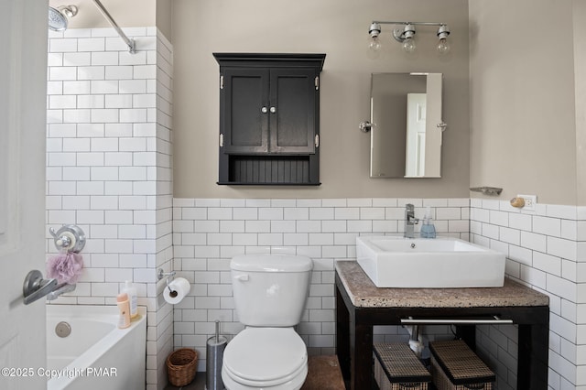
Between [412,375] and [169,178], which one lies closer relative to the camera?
[412,375]

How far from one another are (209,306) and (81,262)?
80 cm

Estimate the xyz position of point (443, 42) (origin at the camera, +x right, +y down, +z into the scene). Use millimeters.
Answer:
(948, -959, 1847)

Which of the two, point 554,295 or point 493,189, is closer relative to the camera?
point 554,295

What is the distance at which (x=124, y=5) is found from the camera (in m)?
1.72

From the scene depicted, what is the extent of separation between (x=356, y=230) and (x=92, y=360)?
1.52 meters

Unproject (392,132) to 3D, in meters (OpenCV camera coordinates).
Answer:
(0.64, -0.40, 1.88)

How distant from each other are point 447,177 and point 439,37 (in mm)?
871

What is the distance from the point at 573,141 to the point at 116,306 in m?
2.42

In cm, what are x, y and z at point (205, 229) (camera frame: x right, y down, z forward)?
(-58, 23, 193)

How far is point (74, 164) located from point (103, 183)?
20cm

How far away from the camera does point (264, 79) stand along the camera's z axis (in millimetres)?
1771

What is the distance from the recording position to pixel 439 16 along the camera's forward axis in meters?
1.93

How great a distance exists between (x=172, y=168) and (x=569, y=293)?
214cm

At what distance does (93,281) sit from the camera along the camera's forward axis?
1.72 metres

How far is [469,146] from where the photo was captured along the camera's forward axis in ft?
6.37

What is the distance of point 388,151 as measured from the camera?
1888 millimetres

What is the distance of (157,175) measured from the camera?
5.66 ft

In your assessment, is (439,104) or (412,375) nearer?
(412,375)

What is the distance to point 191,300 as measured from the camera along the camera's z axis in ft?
6.34

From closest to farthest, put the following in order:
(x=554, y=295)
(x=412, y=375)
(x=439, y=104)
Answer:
1. (x=554, y=295)
2. (x=412, y=375)
3. (x=439, y=104)

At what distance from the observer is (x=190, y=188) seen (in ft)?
6.36

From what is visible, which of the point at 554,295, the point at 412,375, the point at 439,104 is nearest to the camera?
the point at 554,295
